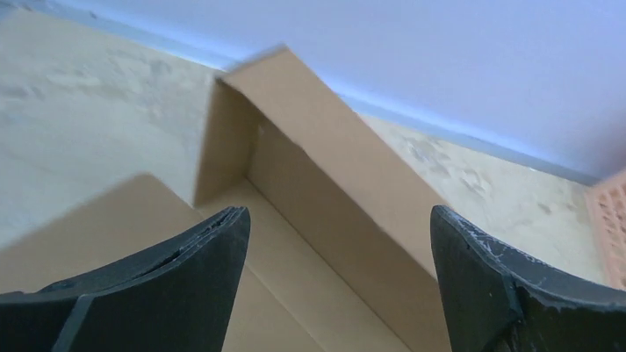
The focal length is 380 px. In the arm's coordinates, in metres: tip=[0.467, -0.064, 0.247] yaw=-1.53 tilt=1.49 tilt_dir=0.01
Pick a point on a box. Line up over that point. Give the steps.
Box: at (337, 298)
Going straight down, the gripper lands at: (243, 334)
Error right in the image ≈ 0.083 m
Error up in the image ≈ 0.039 m
Image right, in the arm's axes = (cos(yaw), sin(yaw)) = (cos(-1.53), sin(-1.53)) = (0.041, -0.999)
Image up, in the arm's axes = (-sin(yaw), cos(yaw)) = (0.999, 0.041)
Move = error right × image right + error up × image up = 0.083 × (0.041, -0.999) + 0.039 × (0.999, 0.041) = (0.042, -0.081) m
Goal = tip + move = (0.467, -0.064) + (0.042, -0.081) = (0.509, -0.145) m
Distance to move = √(0.042² + (-0.081)²) = 0.091 m
Already lined up (within 0.02 m)? 0.091 ≥ 0.02, so no
